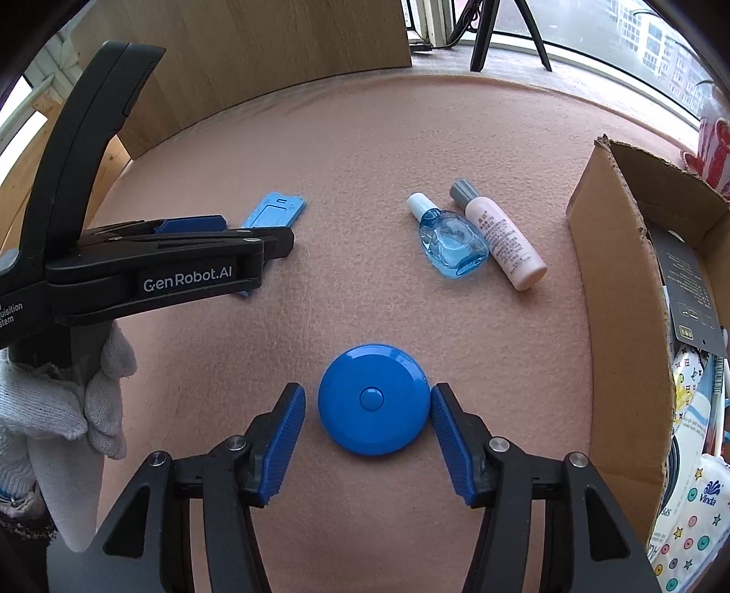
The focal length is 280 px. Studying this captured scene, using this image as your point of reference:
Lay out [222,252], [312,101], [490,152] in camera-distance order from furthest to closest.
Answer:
[312,101] → [490,152] → [222,252]

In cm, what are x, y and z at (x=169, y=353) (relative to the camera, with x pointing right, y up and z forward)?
(-14.1, -2.6, 16.5)

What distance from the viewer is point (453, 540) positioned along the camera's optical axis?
0.321 feet

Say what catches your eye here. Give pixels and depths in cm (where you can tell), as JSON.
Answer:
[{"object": "cardboard box", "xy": [612, 283]}, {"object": "round blue disc-shaped case", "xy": [373, 399], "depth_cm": 11.5}]

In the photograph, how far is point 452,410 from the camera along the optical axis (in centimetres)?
9.6

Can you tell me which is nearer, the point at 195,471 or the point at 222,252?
the point at 195,471

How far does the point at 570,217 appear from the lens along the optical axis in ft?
0.431

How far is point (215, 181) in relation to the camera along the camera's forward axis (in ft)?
0.727

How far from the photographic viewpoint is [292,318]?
0.501 feet

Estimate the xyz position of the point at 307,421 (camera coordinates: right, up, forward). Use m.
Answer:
(-0.029, -0.052, 0.132)

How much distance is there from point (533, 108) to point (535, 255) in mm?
203

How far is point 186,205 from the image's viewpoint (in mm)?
221

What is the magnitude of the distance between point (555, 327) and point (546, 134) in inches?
6.96

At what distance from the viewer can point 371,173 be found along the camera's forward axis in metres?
0.179

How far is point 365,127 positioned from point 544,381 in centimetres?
22.8

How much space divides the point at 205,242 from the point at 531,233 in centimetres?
16.6

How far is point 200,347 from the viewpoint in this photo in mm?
160

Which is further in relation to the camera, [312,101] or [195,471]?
[312,101]
